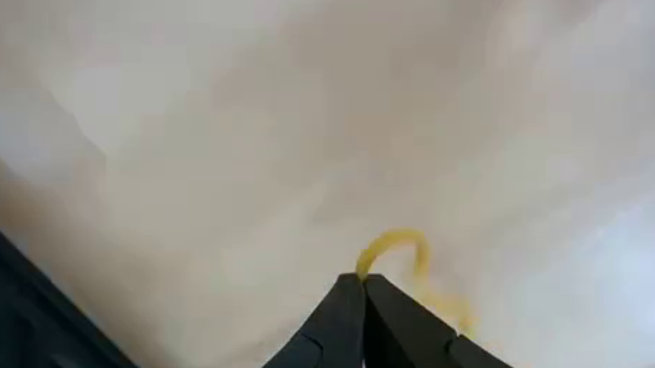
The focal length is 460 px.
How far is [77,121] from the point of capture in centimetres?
15.4

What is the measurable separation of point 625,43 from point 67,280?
214 millimetres

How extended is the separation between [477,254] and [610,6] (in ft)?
0.286

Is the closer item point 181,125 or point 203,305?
point 181,125

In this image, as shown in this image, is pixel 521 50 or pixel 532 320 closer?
pixel 521 50

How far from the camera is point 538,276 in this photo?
0.568ft

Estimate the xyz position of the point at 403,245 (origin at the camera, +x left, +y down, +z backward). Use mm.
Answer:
(-28, 23, -169)

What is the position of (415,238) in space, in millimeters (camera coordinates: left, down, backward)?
(-32, 20, -168)

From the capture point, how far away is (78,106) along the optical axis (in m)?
0.152

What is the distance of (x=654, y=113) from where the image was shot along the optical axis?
15.0cm

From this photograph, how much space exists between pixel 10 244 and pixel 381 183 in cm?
14.6

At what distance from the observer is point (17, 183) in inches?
6.42

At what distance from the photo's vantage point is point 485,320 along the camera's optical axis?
0.595 ft

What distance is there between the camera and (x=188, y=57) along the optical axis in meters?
0.146

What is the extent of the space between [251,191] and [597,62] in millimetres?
117

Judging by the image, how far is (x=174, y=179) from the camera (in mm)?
161

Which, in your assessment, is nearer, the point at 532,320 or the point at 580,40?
the point at 580,40

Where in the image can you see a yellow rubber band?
(402, 255)
